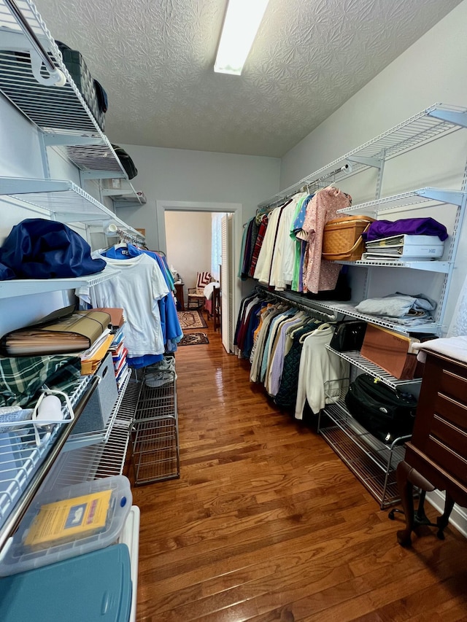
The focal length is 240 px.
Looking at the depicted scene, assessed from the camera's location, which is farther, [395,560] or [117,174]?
[117,174]

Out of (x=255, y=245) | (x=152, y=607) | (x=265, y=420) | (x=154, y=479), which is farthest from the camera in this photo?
(x=255, y=245)

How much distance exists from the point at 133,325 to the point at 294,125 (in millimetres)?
2344

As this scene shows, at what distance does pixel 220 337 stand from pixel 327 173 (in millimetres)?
3108

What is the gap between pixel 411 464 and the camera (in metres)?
1.12

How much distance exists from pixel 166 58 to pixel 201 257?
531 cm

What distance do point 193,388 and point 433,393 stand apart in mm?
2289

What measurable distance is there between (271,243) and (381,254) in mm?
1099

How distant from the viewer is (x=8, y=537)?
398 millimetres

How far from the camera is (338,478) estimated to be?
167 cm

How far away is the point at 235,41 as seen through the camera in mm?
1364

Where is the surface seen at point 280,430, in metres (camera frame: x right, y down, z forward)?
(0.41, 1.05, 2.13)

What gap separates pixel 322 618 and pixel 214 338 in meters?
3.59

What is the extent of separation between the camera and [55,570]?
0.62m

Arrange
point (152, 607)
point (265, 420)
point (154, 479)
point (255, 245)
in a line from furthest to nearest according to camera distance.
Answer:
point (255, 245)
point (265, 420)
point (154, 479)
point (152, 607)

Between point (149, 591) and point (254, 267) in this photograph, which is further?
point (254, 267)

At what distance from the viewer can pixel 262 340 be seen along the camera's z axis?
2.51 metres

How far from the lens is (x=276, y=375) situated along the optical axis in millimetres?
2240

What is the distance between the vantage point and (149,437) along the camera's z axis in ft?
6.76

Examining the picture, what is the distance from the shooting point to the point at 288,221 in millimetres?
2043

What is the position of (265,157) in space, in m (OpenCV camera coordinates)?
(0.40, -1.95, 3.09)

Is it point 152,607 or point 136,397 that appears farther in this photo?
point 136,397

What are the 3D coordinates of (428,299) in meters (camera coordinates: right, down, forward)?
(1.14, -0.07, 1.43)
